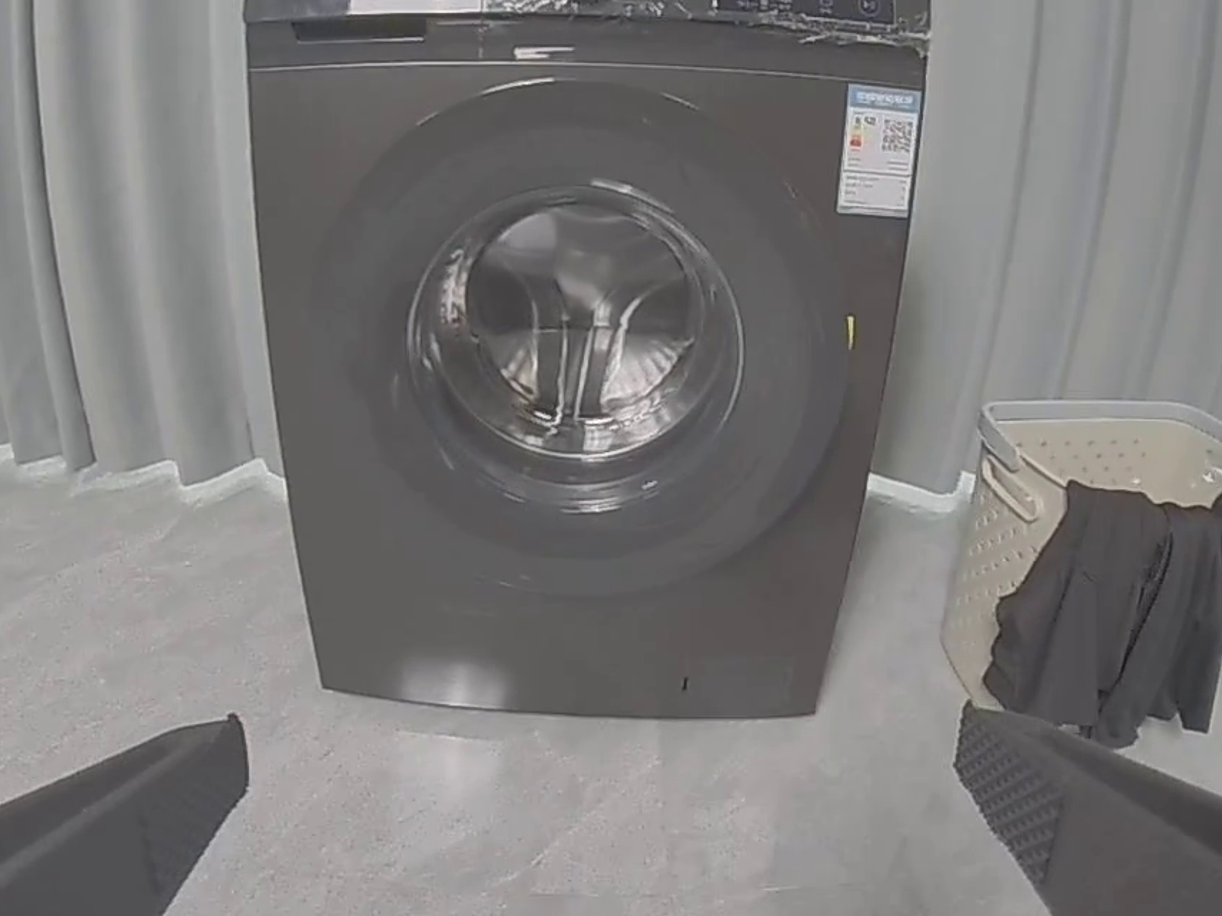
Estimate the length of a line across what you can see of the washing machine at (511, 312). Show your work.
Physical span ~ 57.7 cm
Edges: (266, 305), (895, 324)
Span in the image = sqrt((895 - 266)**2 + (324 - 305)**2) = 629 px
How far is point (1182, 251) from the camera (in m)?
1.17
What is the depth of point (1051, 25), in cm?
107.5
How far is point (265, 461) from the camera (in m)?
1.32
